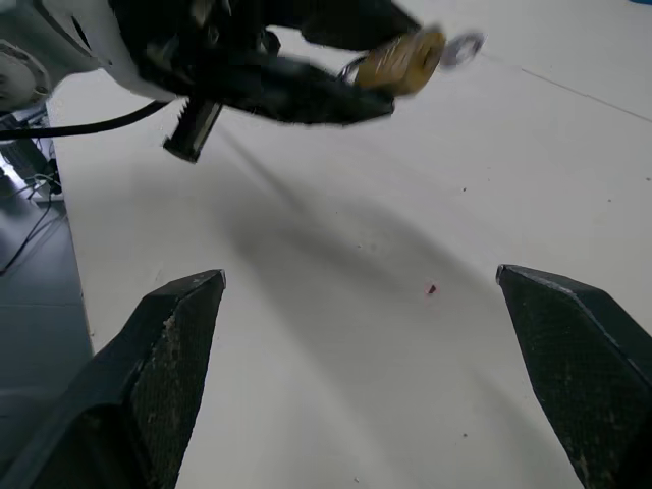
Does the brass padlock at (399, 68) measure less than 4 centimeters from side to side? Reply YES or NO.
YES
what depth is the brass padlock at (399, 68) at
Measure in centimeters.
12.7 centimeters
